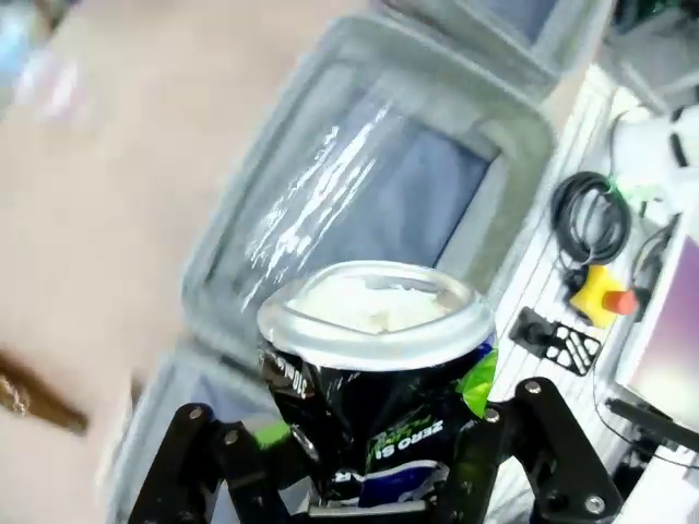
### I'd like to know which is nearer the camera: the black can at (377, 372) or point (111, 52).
black can at (377, 372)

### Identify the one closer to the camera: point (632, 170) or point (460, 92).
point (460, 92)

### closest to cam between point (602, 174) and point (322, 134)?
point (322, 134)

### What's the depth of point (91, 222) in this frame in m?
0.342

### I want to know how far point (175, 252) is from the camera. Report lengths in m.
0.357

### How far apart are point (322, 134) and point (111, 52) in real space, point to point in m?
0.261

